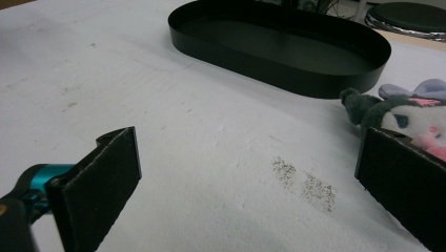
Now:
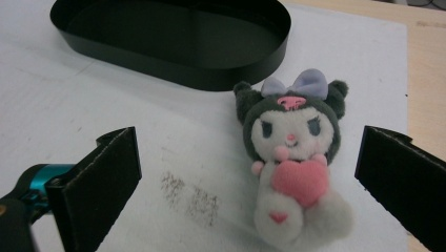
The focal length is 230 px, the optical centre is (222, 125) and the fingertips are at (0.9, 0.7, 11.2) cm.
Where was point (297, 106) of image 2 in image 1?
[433, 104]
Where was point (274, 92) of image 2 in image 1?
[399, 94]
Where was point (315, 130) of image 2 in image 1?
out of view
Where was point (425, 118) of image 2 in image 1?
out of view
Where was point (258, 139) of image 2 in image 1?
[393, 128]
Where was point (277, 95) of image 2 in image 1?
[403, 95]
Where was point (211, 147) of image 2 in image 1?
[319, 142]
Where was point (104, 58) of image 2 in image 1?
[207, 59]
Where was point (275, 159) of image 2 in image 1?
[420, 145]
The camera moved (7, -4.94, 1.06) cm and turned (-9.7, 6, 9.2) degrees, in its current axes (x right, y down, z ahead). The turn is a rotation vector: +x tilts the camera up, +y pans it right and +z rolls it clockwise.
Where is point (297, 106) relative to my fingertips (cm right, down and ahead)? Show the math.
In image 1: (433, 104)
Lens distortion: small
Corrected for the turn = (433, 104) rotated by (9.7, -6, -9.2) degrees = (391, 37)
Disparity in x = 391 - 297 = 94 px
Pixels from centre = 391 - 222 = 169 px
Depth = (focal length × move right - pixels from centre × move ahead) / disparity = (230 × 7 - 169 × 1.06) / 94 = (1610 - 179.14) / 94 = 1430.86 / 94 = 15.2 cm
Right of the camera = (x - centre x) × depth / focal length = (297 - 222) × 15.2 / 230 = 5.0 cm
Down from the camera = (y - centre y) × depth / focal length = (106 - 125) × 15.2 / 230 = -1.3 cm
From the fingertips = (right, down, depth) - fingertips = (5.0, -1.3, 15.2) - (0.9, 0.7, 11.2) = (4.1, -2.0, 4.0) cm
Would the fingertips close on that exact spot? no
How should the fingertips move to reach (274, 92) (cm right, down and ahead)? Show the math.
In image 1: (399, 94)
Lens distortion: small
Corrected for the turn = (399, 94) rotated by (9.7, -6, -9.2) degrees = (361, 31)
Disparity in x = 361 - 274 = 87 px
Pixels from centre = 361 - 222 = 139 px
Depth = (focal length × move right - pixels from centre × move ahead) / disparity = (230 × 7 - 139 × 1.06) / 87 = (1610 - 147.34) / 87 = 1462.66 / 87 = 16.8 cm
Right of the camera = (x - centre x) × depth / focal length = (274 - 222) × 16.8 / 230 = 3.8 cm
Down from the camera = (y - centre y) × depth / focal length = (92 - 125) × 16.8 / 230 = -2.4 cm
From the fingertips = (right, down, depth) - fingertips = (3.8, -2.4, 16.8) - (0.9, 0.7, 11.2) = (2.9, -3.1, 5.6) cm
Would the fingertips close on that exact spot? no
